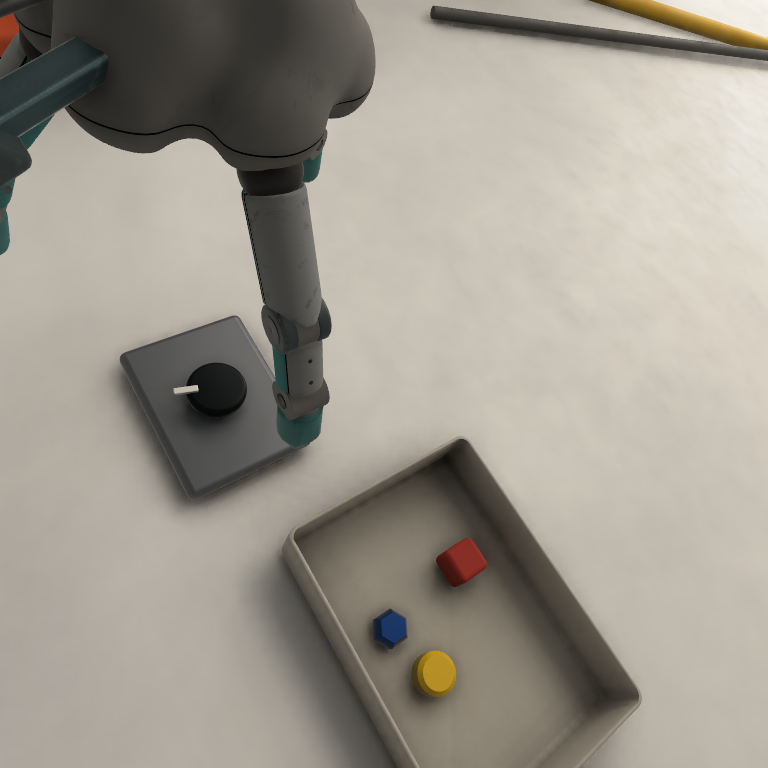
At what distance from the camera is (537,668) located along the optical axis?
1.391ft

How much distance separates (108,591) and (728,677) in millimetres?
478

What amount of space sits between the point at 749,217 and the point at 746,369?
277mm

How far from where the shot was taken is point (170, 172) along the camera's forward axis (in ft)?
1.82

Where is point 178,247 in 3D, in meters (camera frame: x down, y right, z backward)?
(-0.122, -0.184, -0.516)

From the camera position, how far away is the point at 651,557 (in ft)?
1.63

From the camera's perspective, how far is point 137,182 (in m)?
0.54

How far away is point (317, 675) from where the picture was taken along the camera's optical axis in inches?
15.17

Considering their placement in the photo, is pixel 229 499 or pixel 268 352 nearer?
pixel 229 499

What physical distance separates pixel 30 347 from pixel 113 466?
0.12m

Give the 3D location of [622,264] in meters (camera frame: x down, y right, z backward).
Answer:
(-0.140, 0.279, -0.672)

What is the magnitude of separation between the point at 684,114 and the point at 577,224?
37.4 cm

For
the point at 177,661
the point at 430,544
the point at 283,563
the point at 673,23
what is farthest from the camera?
the point at 673,23

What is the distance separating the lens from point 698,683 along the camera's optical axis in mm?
455

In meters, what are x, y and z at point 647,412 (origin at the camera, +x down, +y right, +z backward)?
(0.028, 0.263, -0.575)

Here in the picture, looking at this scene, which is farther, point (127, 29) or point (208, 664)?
point (208, 664)

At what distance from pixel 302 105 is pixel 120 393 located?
325 mm

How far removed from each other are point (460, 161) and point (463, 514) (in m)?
0.43

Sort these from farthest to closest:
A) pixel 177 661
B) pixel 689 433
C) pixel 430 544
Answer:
pixel 689 433 → pixel 430 544 → pixel 177 661

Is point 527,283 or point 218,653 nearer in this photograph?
point 218,653

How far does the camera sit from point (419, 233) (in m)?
0.61

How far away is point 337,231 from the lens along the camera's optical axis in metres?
0.58

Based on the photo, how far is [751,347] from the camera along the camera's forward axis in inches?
26.17
